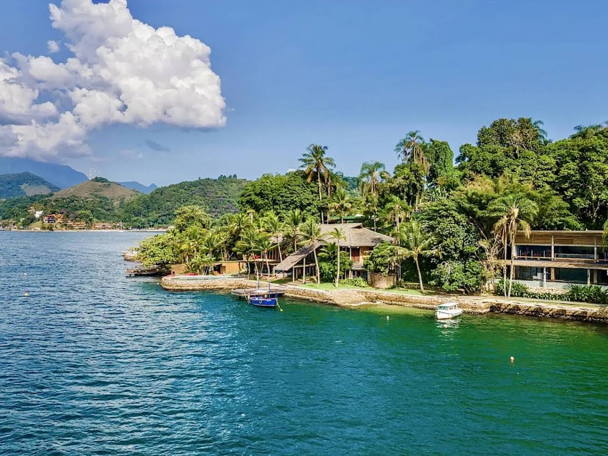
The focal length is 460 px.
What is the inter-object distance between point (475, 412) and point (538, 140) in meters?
69.3

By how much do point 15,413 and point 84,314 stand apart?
80.4 feet

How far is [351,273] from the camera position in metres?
59.8

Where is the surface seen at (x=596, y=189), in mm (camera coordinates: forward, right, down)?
(54712, 33504, -4456)

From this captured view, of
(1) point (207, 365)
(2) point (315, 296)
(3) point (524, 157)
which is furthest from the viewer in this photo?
(3) point (524, 157)

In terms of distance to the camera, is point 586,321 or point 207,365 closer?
point 207,365

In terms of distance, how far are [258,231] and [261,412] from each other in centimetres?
4401

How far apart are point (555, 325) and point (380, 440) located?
89.7 feet

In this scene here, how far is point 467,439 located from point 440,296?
2941cm

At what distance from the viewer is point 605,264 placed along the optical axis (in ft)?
150

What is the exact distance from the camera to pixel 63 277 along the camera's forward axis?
237 ft

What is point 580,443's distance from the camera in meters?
20.4

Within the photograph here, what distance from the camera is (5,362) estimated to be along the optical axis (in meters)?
29.3

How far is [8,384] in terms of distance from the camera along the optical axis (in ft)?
82.8

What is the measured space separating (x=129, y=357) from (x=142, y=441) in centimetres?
1257

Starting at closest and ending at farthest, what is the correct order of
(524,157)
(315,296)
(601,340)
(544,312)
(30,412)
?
1. (30,412)
2. (601,340)
3. (544,312)
4. (315,296)
5. (524,157)

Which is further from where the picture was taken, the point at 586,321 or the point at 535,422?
the point at 586,321

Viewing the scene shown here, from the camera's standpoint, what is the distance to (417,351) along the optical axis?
109 ft

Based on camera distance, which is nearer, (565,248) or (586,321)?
(586,321)

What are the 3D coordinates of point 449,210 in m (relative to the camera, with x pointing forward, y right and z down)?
(50.15, 15.51, -1.84)

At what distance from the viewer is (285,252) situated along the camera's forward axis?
6859 cm

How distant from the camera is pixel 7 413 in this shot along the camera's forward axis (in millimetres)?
21718

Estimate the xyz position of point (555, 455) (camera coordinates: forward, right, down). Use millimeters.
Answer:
(19296, 10213, 9277)
